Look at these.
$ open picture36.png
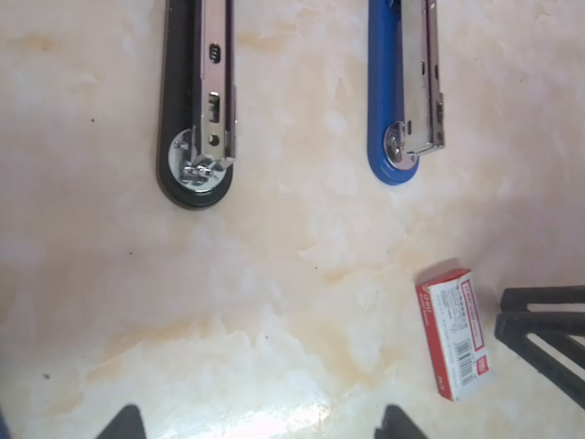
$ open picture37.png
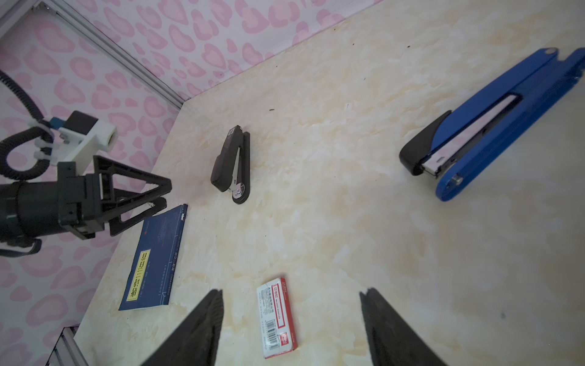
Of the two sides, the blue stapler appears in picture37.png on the right.
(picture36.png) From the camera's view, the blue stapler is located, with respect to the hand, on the right.
